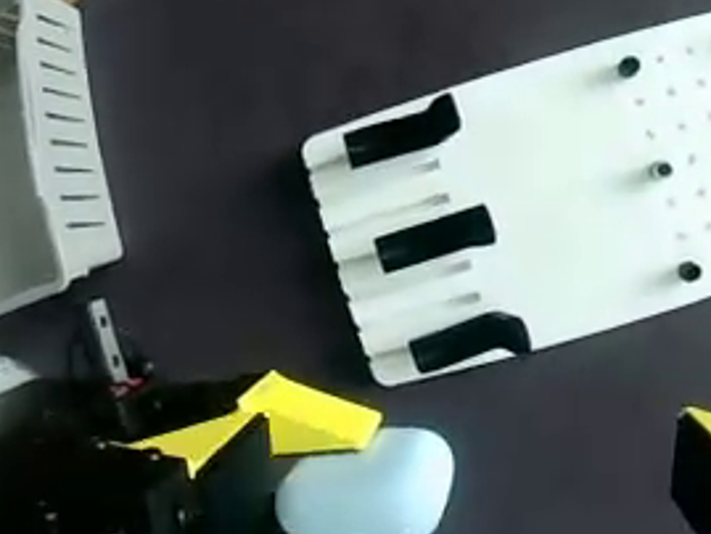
At what distance from the camera does the spot at pixel (x=403, y=223) appear? A rough figure will do.
about 326 mm
Is the spot at pixel (x=247, y=456) farther from the camera than the spot at pixel (x=59, y=101)?
no
Please tell me whether the spot at pixel (x=83, y=419) or the spot at pixel (x=305, y=14) is farther from the camera.
the spot at pixel (x=305, y=14)
Verify: the spot at pixel (x=19, y=278) has smaller depth from the camera than the spot at pixel (x=228, y=307).
no
Work out how far the spot at pixel (x=305, y=14) is from the spot at pixel (x=403, y=223). A rough figure will do.
about 151 mm
